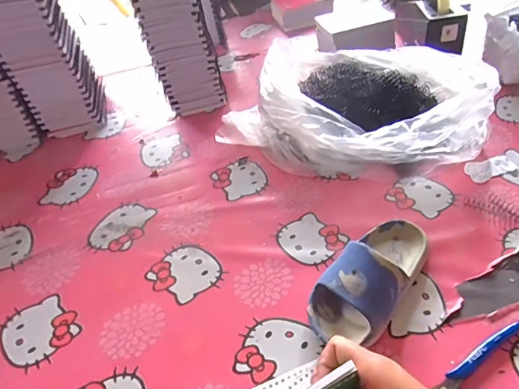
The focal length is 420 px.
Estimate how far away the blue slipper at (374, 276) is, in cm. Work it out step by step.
Edge pixels: (400, 219), (325, 343)
Physical size across the view ≈ 15.7 cm
Size in pixels = sqrt((400 - 325)^2 + (343 - 219)^2) = 145 px
Distance from the camera = focal length * physical size / size in pixels = 420 * 15.7 / 145 = 45.5 cm
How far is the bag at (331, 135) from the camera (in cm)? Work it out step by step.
Edge pixels: (222, 116), (485, 141)
Physical size across the view ≈ 40.7 cm
Size in pixels = sqrt((485 - 222)^2 + (141 - 116)^2) = 264 px
Distance from the camera = focal length * physical size / size in pixels = 420 * 40.7 / 264 = 64.8 cm
